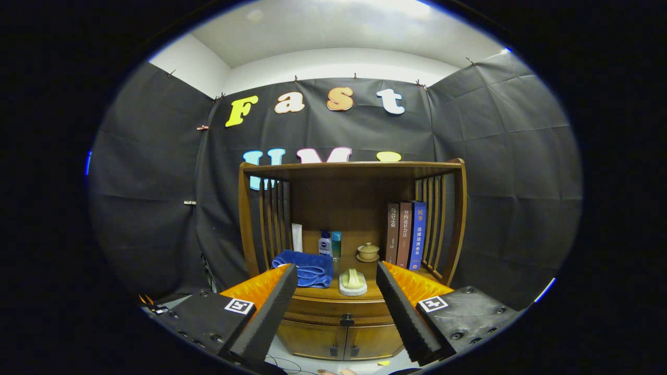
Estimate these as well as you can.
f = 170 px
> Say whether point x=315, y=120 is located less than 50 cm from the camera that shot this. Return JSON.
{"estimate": false}
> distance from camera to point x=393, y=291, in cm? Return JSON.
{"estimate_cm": 9.0}
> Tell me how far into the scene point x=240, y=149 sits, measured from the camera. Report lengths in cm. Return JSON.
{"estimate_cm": 105.9}
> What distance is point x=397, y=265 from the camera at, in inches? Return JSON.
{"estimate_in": 20.4}
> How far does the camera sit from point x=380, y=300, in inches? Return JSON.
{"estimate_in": 13.5}
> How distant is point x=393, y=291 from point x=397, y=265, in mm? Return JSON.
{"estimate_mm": 506}
